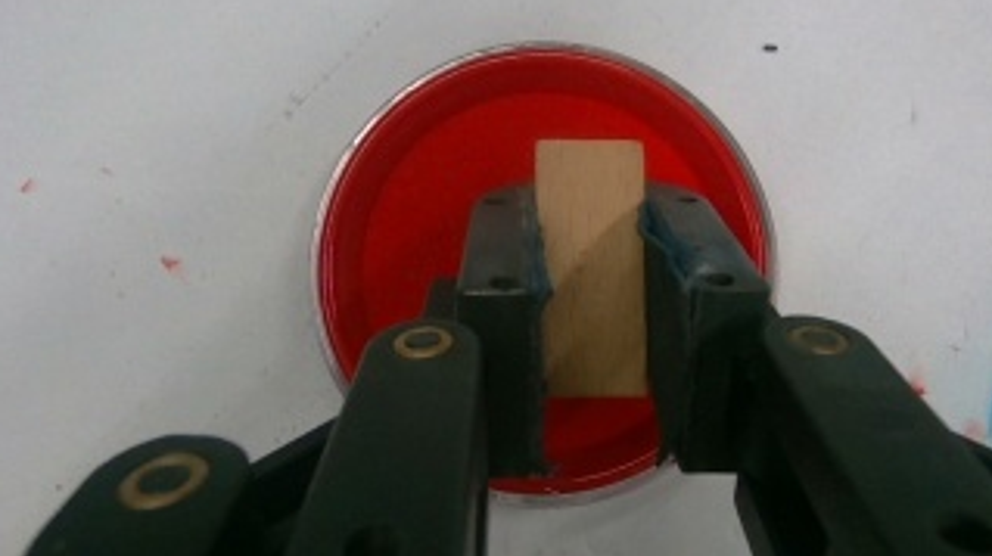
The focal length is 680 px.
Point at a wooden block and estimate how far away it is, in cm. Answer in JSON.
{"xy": [589, 169], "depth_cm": 9.4}
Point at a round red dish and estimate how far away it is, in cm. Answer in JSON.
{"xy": [443, 150], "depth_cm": 11.9}
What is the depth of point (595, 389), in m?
0.10
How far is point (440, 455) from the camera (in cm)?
6.0
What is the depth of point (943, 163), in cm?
12.9
